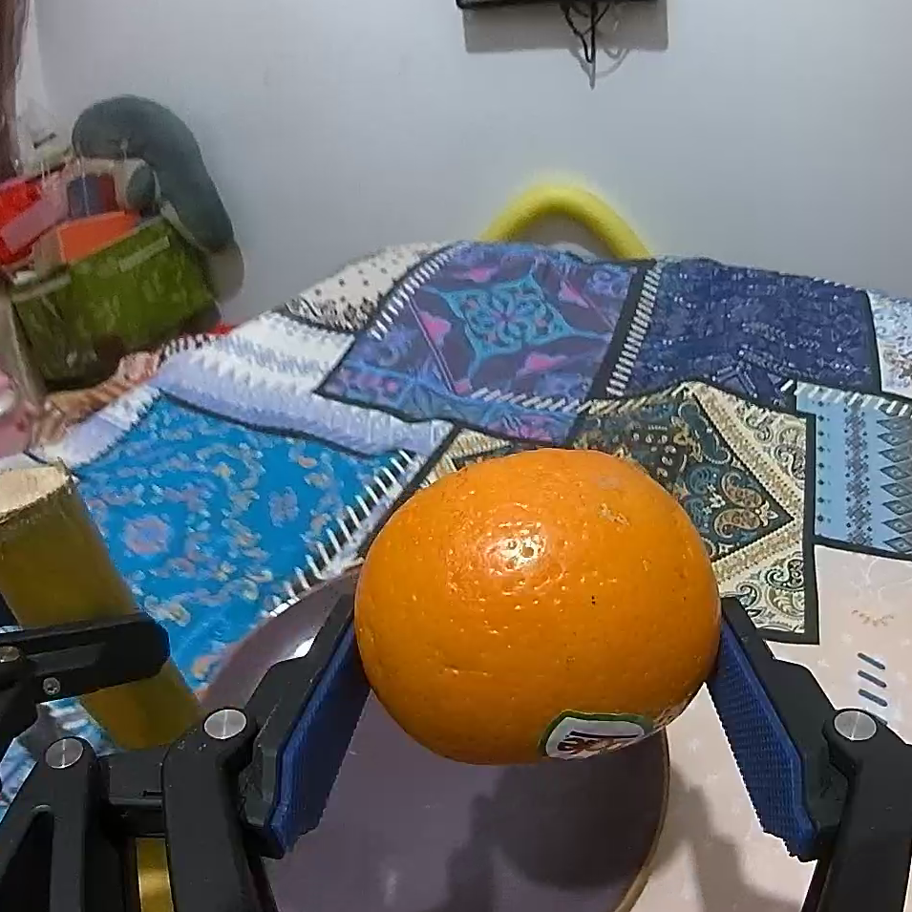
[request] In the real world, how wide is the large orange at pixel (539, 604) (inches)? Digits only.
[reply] 2.5
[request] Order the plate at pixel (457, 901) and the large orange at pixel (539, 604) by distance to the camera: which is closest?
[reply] large orange
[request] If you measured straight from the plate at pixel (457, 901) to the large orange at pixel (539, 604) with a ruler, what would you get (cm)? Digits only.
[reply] 15.2
